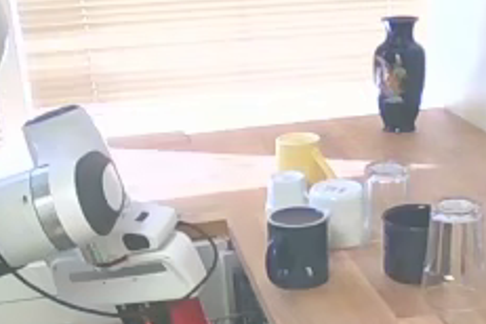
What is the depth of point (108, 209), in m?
0.856
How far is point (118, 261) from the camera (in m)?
0.983
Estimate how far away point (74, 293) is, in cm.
104.4
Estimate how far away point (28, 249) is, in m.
0.853
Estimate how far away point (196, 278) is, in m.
0.988
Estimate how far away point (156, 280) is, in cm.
98.8
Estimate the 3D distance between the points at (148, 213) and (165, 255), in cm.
5.8
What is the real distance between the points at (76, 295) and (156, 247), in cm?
15.7
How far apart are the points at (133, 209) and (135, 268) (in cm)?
7.1
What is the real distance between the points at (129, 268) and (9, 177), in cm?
19.6
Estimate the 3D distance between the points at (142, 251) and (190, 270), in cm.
6.2
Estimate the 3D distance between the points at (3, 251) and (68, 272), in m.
0.185
